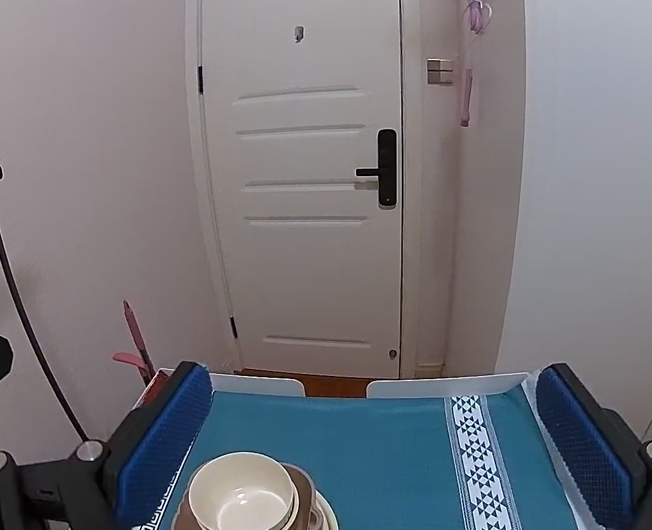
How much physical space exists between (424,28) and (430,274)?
3.454 ft

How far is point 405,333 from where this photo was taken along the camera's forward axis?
5.890ft

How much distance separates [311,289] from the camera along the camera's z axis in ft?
5.846

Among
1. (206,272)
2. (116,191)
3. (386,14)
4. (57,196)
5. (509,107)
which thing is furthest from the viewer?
(206,272)

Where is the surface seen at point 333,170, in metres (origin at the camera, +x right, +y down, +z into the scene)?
(0.027, -0.384, 1.570)

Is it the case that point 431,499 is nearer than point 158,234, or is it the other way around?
point 431,499

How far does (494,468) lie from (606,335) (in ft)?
1.613

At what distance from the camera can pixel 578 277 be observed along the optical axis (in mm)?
697

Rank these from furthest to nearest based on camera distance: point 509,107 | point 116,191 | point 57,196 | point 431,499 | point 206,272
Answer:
point 206,272, point 116,191, point 57,196, point 509,107, point 431,499

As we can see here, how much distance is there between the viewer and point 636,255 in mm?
647

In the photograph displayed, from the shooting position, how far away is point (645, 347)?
72.1 centimetres

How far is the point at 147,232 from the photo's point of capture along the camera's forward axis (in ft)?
4.277

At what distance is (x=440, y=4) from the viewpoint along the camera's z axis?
127.1 cm

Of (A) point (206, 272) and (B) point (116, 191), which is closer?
(B) point (116, 191)

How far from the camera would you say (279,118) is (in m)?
1.527

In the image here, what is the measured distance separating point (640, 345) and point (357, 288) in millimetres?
1208

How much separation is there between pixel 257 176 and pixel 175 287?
57.6 cm

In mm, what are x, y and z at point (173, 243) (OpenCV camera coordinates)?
(-610, -81, 1477)

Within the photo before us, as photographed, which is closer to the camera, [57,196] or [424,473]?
[424,473]

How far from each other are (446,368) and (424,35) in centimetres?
144.1

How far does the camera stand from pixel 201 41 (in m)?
1.442

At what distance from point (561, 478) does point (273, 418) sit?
478 millimetres

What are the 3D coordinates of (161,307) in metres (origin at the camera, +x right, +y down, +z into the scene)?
(-0.624, 0.162, 1.381)
